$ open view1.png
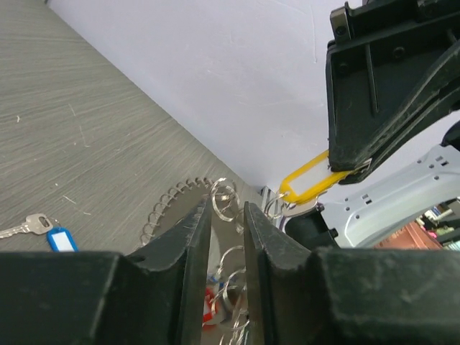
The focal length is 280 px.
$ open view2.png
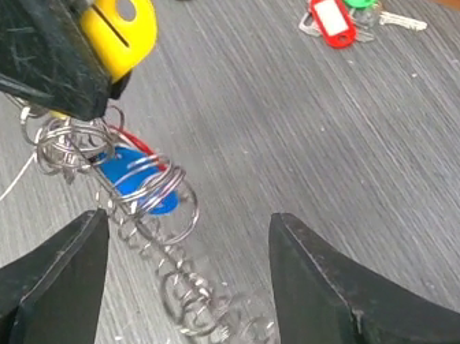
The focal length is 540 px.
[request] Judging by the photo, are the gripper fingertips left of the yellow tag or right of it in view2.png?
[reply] Right
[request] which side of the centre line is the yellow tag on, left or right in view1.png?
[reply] Right
